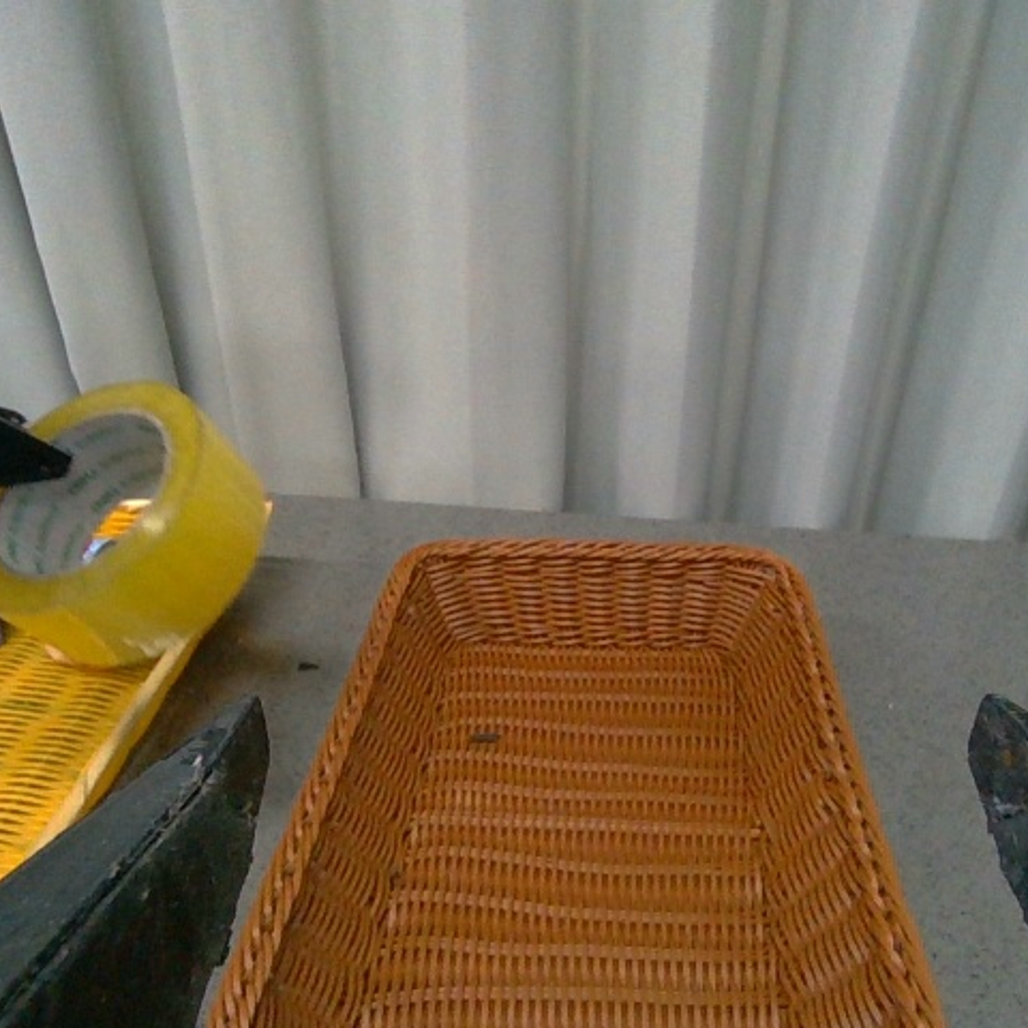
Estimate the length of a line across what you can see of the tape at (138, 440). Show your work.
Physical size ≈ 13.4 cm
Opposite edges: (30, 632), (211, 423)
Apparent size = √((211 − 30)² + (632 − 423)²) = 276 px
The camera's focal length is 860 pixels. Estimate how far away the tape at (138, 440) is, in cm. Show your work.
Distance = focal length × physical size / apparent size = 860 × 13.4 / 276 = 41.8 cm
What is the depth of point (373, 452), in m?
0.715
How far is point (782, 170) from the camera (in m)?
0.596
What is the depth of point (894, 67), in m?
0.522
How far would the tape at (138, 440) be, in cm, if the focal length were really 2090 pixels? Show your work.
Distance = focal length × physical size / apparent size = 2090 × 13.4 / 276 = 101.5 cm
